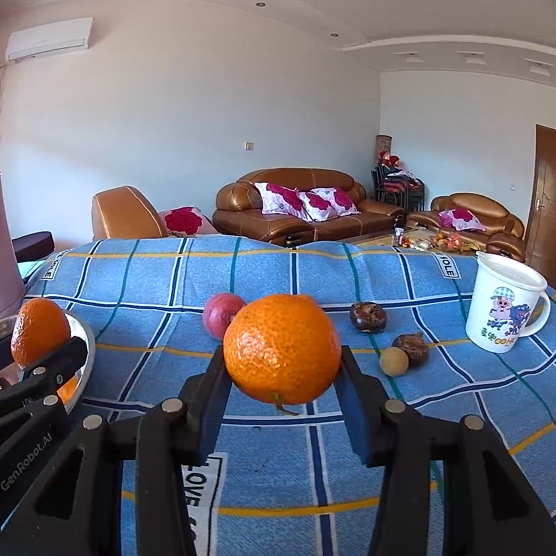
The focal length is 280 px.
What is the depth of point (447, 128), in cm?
305.2
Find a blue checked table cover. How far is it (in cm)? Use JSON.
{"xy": [283, 483], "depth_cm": 13.8}
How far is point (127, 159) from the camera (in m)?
1.942
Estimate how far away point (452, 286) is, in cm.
33.5
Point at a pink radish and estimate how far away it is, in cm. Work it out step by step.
Position in the image: (224, 305)
Endpoints: (207, 331), (232, 293)
Span in the image = sqrt((232 - 207)^2 + (331 - 293)^2) = 45 px
True span: about 4.5 cm
Depth = focal length * true span / span in the image = 280 * 4.5 / 45 = 28.0 cm
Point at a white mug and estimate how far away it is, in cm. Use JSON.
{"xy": [508, 289], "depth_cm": 21.6}
